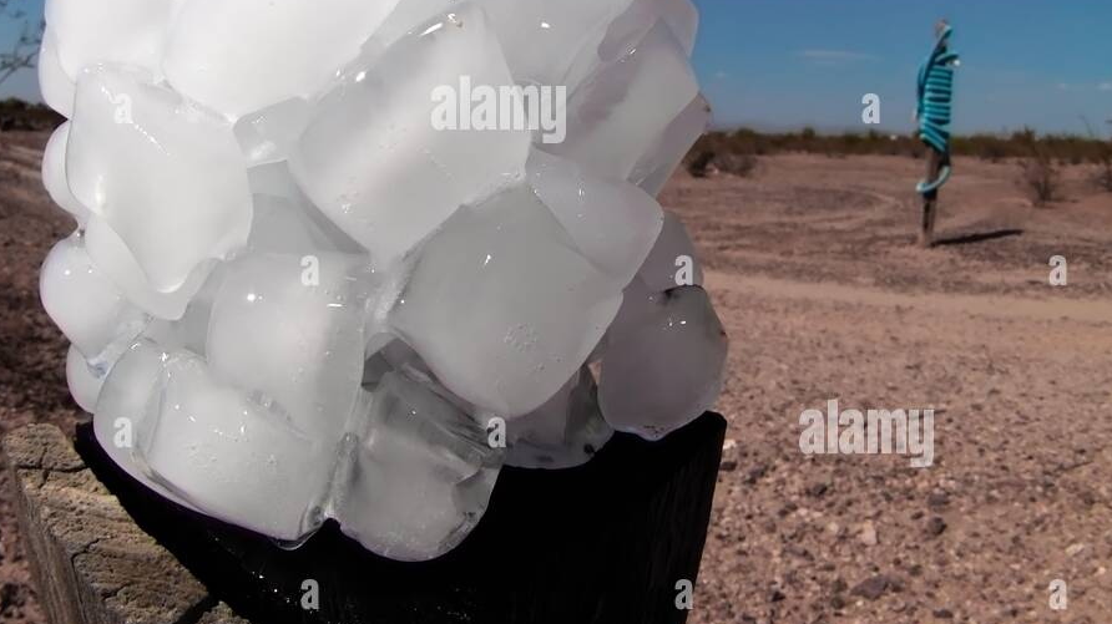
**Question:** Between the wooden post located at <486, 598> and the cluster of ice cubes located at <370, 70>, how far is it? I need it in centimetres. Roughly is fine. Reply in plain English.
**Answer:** The estimated distance from the wooden post located at <486, 598> to the cluster of ice cubes located at <370, 70> is 8 cm.

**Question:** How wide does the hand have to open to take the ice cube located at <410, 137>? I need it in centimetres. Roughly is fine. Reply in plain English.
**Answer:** The real-world width of the ice cube located at <410, 137> is close to 4 cm.

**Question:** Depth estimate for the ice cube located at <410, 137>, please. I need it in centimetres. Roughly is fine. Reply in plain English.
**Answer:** From the lens, the ice cube located at <410, 137> is about 16 cm away.

